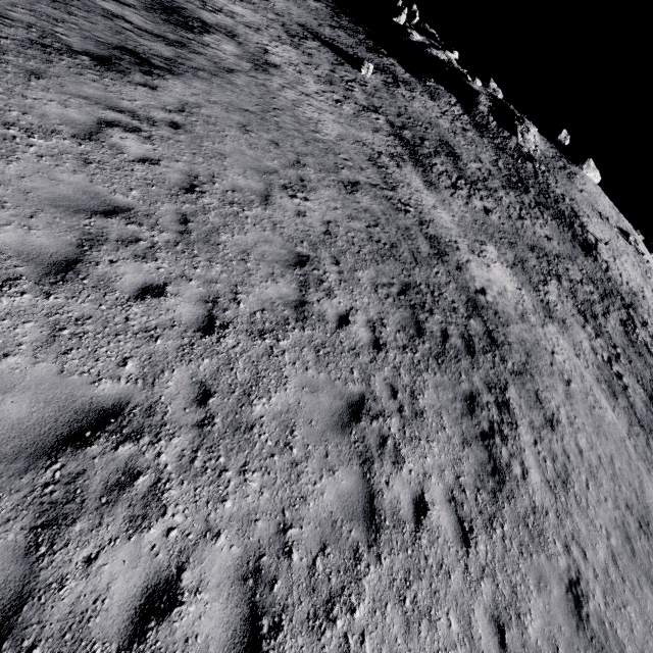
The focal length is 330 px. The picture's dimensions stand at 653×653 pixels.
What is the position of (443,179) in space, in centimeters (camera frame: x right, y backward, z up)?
(860, -2403, 1085)

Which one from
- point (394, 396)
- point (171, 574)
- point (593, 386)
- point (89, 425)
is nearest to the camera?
point (171, 574)

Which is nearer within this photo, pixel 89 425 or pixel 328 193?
pixel 89 425

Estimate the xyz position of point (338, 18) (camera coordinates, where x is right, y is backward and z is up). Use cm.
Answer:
(156, -4341, 4090)

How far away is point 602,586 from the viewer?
720 centimetres

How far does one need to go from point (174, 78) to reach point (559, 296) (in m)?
24.0

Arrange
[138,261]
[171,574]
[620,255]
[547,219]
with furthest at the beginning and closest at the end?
1. [620,255]
2. [547,219]
3. [138,261]
4. [171,574]

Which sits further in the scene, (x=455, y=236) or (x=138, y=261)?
(x=455, y=236)

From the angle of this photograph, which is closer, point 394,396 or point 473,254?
point 394,396

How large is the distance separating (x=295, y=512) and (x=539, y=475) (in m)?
7.21

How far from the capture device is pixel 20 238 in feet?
15.2

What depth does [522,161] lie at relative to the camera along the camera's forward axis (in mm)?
41500

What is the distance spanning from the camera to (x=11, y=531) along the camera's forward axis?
290cm

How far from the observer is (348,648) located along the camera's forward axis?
12.3ft

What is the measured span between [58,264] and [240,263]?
309 cm

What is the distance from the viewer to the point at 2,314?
3916 millimetres

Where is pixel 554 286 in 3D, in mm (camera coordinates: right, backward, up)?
(15497, -22188, 2739)

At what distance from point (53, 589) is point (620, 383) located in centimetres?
2372

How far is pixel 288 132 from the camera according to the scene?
13.6 metres

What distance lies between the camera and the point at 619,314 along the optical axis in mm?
25688

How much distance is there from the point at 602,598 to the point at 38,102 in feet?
51.2

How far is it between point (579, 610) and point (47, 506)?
905 centimetres

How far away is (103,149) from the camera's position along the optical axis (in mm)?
6879
